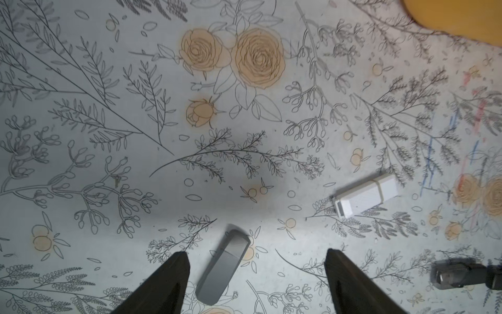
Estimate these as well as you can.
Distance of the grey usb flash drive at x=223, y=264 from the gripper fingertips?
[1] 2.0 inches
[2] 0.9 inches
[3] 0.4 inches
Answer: 1
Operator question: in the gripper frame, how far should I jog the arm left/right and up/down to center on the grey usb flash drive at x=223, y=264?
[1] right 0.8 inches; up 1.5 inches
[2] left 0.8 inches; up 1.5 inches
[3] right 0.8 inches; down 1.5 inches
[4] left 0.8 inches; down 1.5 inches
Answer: 4
